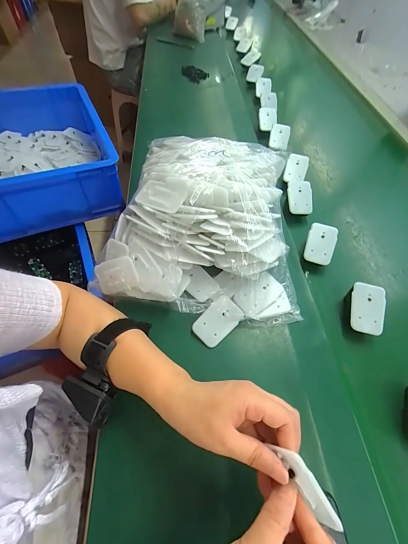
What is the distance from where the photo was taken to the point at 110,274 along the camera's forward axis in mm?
336

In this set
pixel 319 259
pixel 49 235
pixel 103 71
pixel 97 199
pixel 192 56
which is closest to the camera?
pixel 319 259

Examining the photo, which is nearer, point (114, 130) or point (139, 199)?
point (139, 199)

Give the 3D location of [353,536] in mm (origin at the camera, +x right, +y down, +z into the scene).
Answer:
(219, 389, 358)

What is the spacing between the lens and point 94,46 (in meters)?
0.99

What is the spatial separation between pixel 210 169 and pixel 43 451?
41.1 cm

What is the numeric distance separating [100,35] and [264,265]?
116.4 centimetres

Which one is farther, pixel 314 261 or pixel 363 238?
pixel 363 238

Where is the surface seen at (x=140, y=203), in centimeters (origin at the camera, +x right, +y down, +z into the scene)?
(-9.0, -9.6, 34.2)

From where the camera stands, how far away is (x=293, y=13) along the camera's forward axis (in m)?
0.99

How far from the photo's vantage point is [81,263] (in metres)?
0.60

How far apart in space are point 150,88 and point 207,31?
1.378 ft

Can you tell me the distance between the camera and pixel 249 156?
394mm

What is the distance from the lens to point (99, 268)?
33.9cm

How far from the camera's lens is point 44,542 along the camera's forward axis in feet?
0.79

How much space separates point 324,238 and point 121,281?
0.32 meters

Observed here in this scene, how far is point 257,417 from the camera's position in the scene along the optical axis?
206mm

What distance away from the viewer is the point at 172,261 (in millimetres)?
335

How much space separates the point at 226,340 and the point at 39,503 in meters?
0.24

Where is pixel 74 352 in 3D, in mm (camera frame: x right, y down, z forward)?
(-151, 94, 285)

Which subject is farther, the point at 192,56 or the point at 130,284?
the point at 192,56

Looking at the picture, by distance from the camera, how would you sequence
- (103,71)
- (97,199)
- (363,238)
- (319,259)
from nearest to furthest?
(319,259), (363,238), (97,199), (103,71)

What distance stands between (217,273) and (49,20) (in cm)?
218.0
